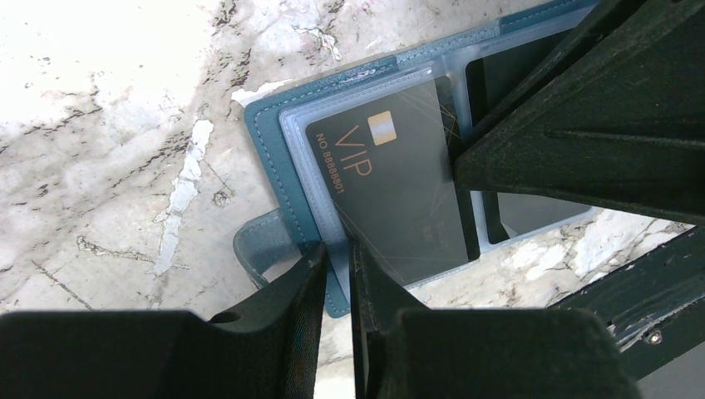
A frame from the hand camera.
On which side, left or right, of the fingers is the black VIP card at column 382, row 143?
Right, that's it.
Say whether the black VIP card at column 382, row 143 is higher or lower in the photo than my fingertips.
The black VIP card at column 382, row 143 is higher in the photo.
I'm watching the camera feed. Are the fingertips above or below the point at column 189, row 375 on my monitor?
The fingertips appear above the point at column 189, row 375 in the image.
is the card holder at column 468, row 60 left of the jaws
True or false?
False
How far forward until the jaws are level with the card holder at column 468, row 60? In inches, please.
1.8 inches along the approach axis.
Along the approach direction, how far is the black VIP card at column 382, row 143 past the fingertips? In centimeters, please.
2.4 centimeters ahead.
